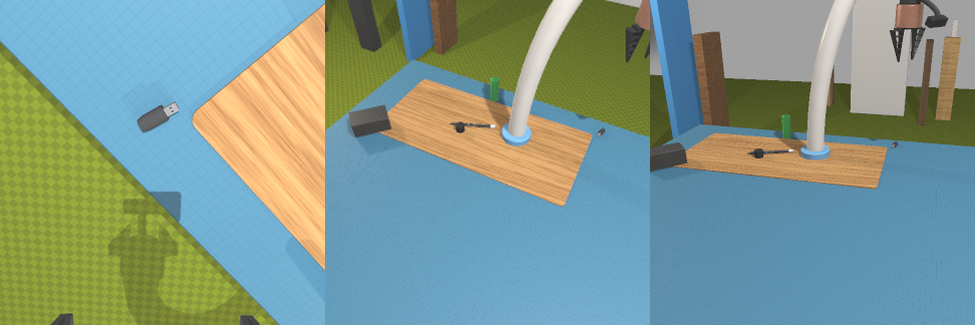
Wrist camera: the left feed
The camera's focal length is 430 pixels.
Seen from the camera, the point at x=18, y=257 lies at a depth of 1338 millimetres.
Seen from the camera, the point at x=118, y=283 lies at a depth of 1374 millimetres.
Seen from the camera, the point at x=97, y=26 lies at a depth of 361 millimetres.
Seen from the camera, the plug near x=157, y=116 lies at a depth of 380 millimetres.
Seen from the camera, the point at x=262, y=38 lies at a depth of 363 millimetres.
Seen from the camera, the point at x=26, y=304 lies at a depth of 1417 millimetres.
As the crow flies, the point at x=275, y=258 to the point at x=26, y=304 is 1175 millimetres.
